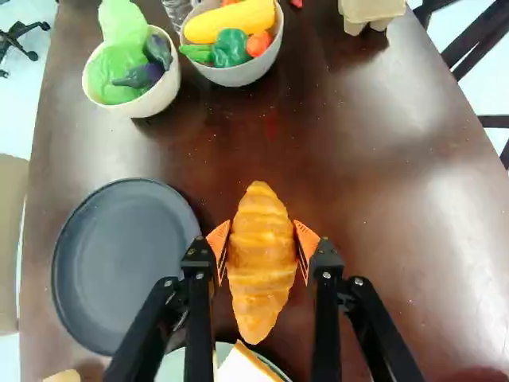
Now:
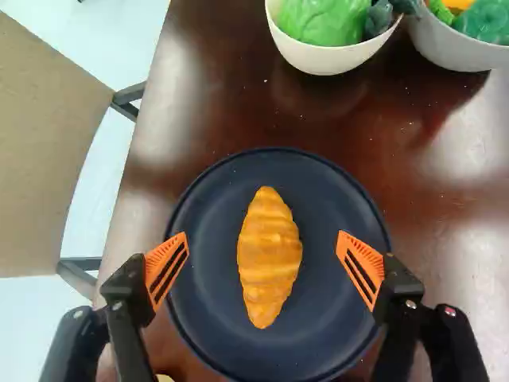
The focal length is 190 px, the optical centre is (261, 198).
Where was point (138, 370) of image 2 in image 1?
on the gripper
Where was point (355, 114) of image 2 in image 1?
[177, 139]
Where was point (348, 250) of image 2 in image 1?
moved
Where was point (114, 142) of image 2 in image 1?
hidden
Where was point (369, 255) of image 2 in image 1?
moved
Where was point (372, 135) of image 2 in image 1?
[189, 151]
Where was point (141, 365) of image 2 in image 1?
on the gripper
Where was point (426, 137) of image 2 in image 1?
[226, 141]
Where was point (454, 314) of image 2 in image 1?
on the gripper
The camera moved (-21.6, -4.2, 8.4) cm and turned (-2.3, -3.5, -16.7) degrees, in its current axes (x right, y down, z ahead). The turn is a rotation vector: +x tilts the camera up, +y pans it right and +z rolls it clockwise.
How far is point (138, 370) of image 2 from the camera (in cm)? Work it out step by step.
In image 1: it moves with the camera, so can't triangulate
Depth by eye ≈ 7.7 cm
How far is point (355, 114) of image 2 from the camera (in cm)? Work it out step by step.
In image 1: (177, 139)
Lens distortion: small
Corrected for the turn = (177, 139) rotated by (2.3, 3.5, 16.7) degrees = (210, 112)
Disparity in x = 210 - 355 = -145 px
Pixels from centre = 210 - 261 = -51 px
Depth = (focal length * move right - pixels from centre * move ahead) / disparity = (190 * (-21.6) - (-51) * 8.4) / (-145) = (-4104 - (-428.4)) / (-145) = -3675.6 / (-145) = 25.3 cm
